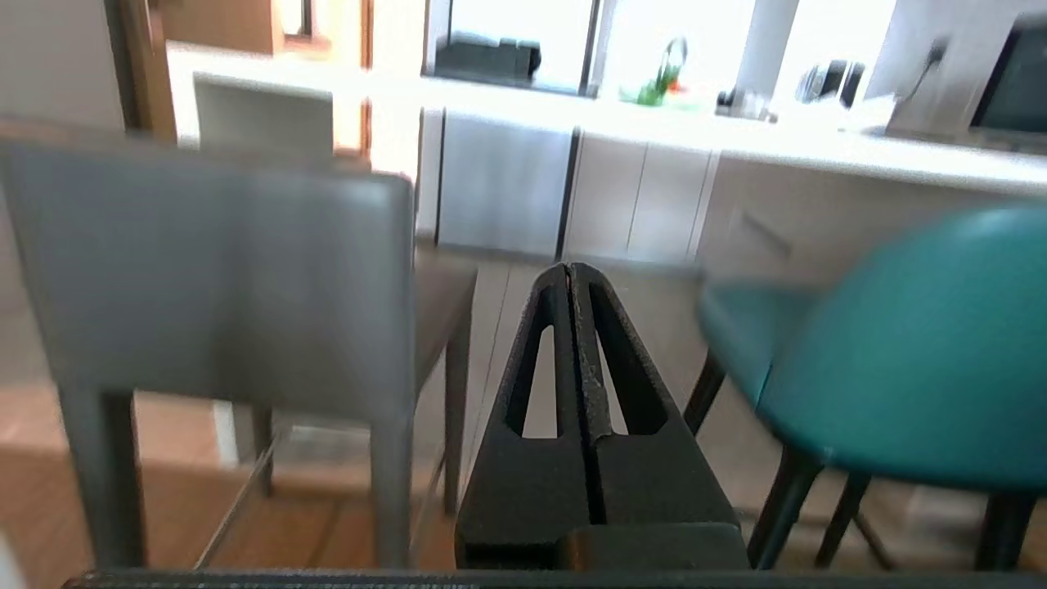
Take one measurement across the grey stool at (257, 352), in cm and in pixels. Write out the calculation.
True size: about 35.9 cm
Endpoints: (46, 352), (416, 353)
Size in pixels = sqrt((416 - 46)^2 + (353 - 352)^2) = 370 px
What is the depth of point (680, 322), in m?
2.213
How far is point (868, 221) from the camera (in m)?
1.382
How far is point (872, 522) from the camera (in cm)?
124.1
